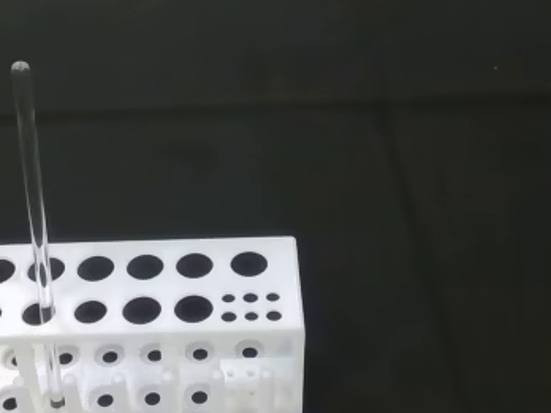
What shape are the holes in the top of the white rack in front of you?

The holes are round.

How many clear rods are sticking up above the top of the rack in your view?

There is one clear rod sticking up.

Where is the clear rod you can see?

In the white rack

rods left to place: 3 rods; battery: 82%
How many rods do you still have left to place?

3 rods

Given the surface at 478,329 and the rack at pixel 102,356, return the one farther from the camera. Answer in a sentence.

Of the surface at 478,329 and the rack at pixel 102,356, the more distant from the viewpoint is the surface at 478,329.

